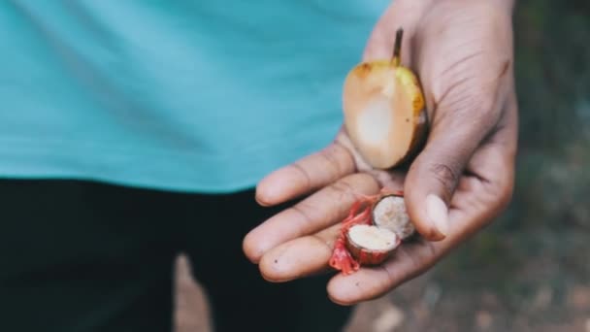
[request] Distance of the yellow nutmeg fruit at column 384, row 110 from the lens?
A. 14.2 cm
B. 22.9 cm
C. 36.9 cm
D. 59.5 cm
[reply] D.
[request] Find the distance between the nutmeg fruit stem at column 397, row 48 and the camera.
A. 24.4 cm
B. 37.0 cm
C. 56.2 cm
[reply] C.
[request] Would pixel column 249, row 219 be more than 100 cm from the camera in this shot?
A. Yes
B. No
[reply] B.
